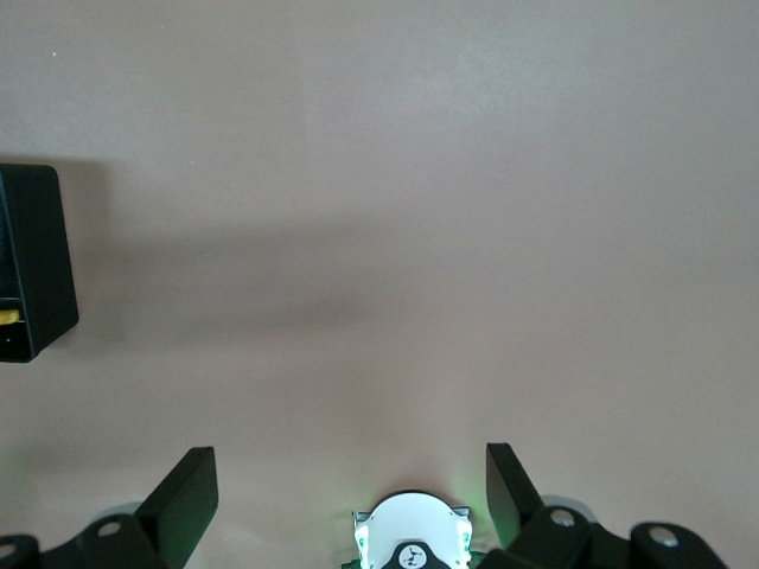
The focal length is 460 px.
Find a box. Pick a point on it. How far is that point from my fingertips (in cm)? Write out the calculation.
Where the fingertips would meet: pixel (352, 453), depth ≈ 16.4 cm
Box: pixel (30, 261), depth ≈ 54.1 cm
Forward = object depth − fingertip depth = 54.1 − 16.4 = 37.7 cm
Right of the fingertips ≈ -40.9 cm
Down from the fingertips ≈ -9.0 cm
Distance = √(forward² + right² + down²) = √(37.7² + (-40.9)² + (-9.0)²) = 56.3 cm
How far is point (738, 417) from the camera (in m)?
0.67
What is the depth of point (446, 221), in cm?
59.6
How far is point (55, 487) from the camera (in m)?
0.74
